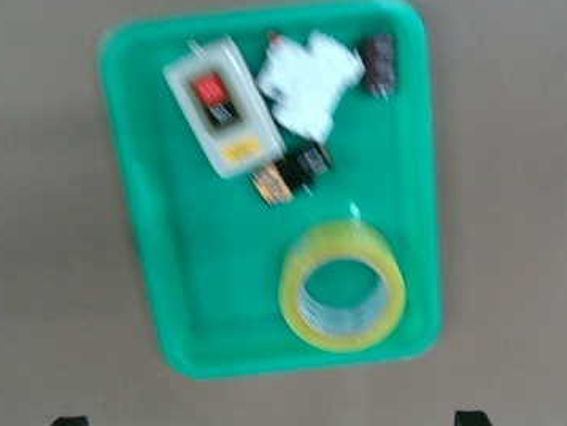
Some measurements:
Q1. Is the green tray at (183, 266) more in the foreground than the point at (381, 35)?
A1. No.

